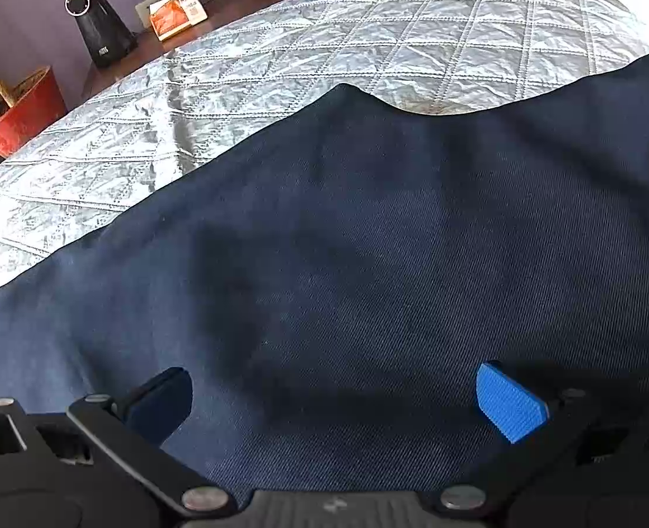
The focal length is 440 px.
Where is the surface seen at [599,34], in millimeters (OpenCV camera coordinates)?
(200, -169, 241)

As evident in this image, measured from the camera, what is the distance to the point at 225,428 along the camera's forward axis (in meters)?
0.166

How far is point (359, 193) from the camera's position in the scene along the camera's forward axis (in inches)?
8.45

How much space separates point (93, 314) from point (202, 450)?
4.24 inches

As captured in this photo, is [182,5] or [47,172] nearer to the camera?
[47,172]

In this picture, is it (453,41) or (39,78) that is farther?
(39,78)

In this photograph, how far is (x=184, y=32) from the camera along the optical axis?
2.847 ft

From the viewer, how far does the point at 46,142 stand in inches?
15.78

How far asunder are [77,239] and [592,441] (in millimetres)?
298

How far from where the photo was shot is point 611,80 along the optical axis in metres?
0.206

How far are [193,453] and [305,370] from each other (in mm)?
59

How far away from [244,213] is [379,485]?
0.495ft

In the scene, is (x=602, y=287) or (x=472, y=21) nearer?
(x=602, y=287)

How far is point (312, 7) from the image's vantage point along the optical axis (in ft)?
1.257

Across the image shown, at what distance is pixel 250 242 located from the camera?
0.219 m

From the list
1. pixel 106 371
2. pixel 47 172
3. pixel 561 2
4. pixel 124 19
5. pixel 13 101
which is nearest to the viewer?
pixel 106 371

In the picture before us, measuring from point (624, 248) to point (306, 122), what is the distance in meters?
0.189

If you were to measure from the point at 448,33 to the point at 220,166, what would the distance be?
19.2cm

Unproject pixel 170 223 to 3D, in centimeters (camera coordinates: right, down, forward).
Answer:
(-8.8, -2.3, 24.0)

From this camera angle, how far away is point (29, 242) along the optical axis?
28.6 centimetres

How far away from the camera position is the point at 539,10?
27.9cm

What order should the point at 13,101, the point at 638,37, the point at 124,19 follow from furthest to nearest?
the point at 124,19 → the point at 13,101 → the point at 638,37

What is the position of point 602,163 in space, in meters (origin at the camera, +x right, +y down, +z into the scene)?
(0.134, -0.049, 0.177)
